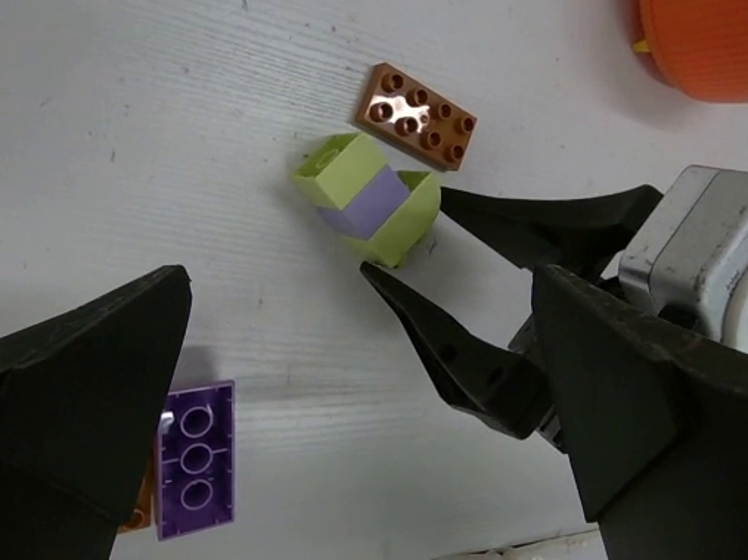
Question: If I draw an arrow from the gripper to the purple brick at (195, 431), does it point right or left?
Answer: left

Question: Imagine looking back at the camera from the far side of the scene. Would the purple brick at (195, 431) be on your left or right compared to the small pale yellow-green plastic brick at (343, 165)?
Answer: right

